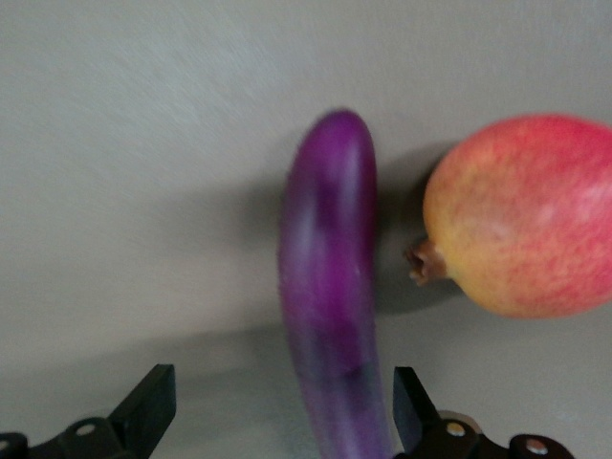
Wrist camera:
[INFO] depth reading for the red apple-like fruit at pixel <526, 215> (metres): 0.121
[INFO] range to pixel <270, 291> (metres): 0.184
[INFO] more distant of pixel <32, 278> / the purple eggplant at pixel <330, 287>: pixel <32, 278>
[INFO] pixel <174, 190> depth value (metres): 0.169
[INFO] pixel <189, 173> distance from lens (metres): 0.167
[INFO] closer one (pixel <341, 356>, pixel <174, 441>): pixel <341, 356>
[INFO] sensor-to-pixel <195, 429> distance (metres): 0.200
